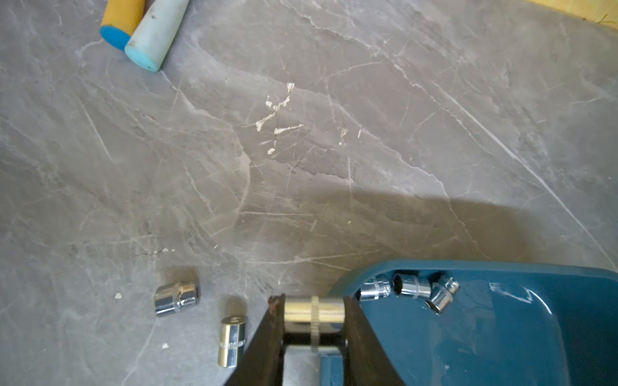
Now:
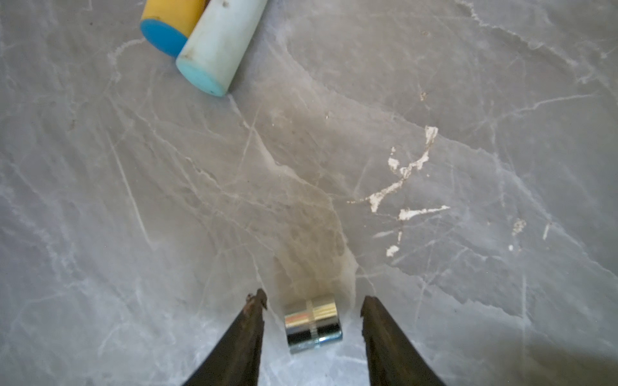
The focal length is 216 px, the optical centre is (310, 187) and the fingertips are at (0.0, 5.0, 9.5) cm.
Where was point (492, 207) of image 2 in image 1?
[328, 123]
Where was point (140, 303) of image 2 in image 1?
[107, 196]
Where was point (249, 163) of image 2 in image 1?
[178, 109]
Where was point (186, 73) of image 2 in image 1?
[131, 55]
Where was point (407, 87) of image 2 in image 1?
[274, 62]
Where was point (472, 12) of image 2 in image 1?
[311, 21]
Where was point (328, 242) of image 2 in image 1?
[231, 149]
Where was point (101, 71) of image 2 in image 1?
[71, 61]
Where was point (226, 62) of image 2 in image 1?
[156, 48]
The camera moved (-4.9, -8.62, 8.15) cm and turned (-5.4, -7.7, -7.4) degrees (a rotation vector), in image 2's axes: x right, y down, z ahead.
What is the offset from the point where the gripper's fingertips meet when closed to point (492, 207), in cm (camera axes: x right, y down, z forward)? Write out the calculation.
Same point in image 1: (328, 123)
Lens distortion: small
With the camera's turn undone = (328, 123) rotated by (5.4, 7.7, 7.4) degrees = (369, 103)
Shift in x = 369 - 492 = -123 px
Pixels from centre = 369 - 310 = 59 px
Depth = (focal length · move right - pixels from centre · move ahead) / shift = (216 · (-4.9) - 59 · 8.15) / (-123) = (-1058.4 - 480.85) / (-123) = -1539.25 / (-123) = 12.5 cm
Right of the camera = (x - centre x) · depth / focal length = (492 - 310) · 12.5 / 216 = 10.5 cm
Down from the camera = (y - centre y) · depth / focal length = (207 - 187) · 12.5 / 216 = 1.2 cm
From the fingertips = (right, down, depth) - fingertips = (10.5, 1.2, 12.5) - (0.0, 5.0, 9.5) = (10.5, -3.8, 3.0) cm
Between the fingers? no
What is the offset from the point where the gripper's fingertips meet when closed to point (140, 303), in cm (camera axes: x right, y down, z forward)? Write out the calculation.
Same point in image 1: (107, 196)
Lens distortion: small
With the camera's turn undone = (107, 196) rotated by (5.4, 7.7, 7.4) degrees = (157, 154)
Shift in y = 154 - 303 = -149 px
Pixels from centre = 154 - 187 = -33 px
Depth = (focal length · move down - pixels from centre · move ahead) / shift = (216 · (-8.62) - (-33) · 8.15) / (-149) = (-1861.92 - (-268.95)) / (-149) = -1592.97 / (-149) = 10.7 cm
Right of the camera ≈ -8.5 cm
Down from the camera ≈ 5.4 cm
From the fingertips = (right, down, depth) - fingertips = (-8.5, 5.4, 10.7) - (0.0, 5.0, 9.5) = (-8.5, 0.4, 1.2) cm
Between the fingers? no
